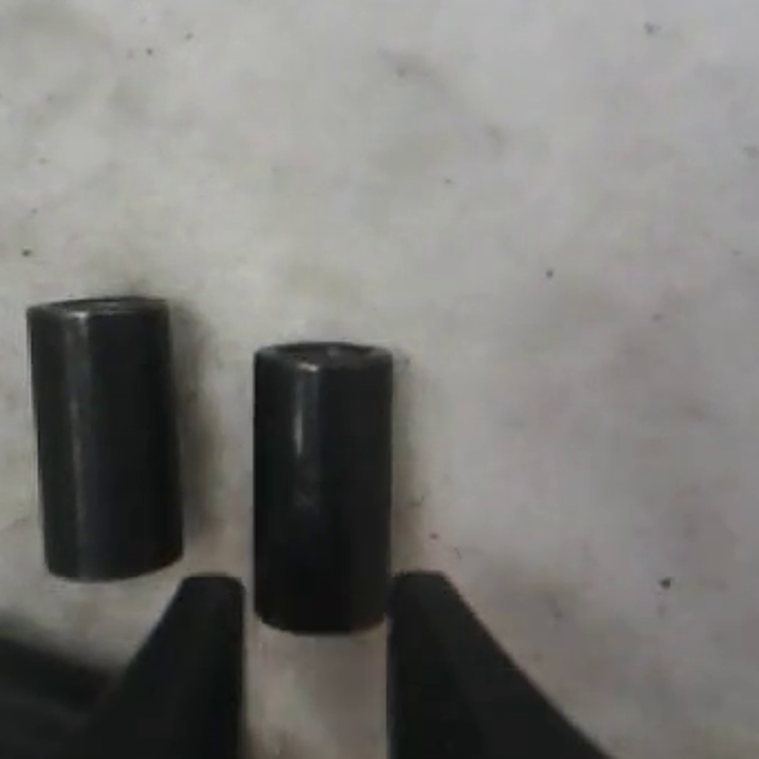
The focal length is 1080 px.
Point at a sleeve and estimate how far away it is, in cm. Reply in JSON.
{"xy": [325, 482], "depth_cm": 12.8}
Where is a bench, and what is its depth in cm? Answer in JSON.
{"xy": [604, 198], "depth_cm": 13.8}
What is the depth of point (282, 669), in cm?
14.9
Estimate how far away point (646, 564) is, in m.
0.14
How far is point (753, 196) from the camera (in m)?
0.14
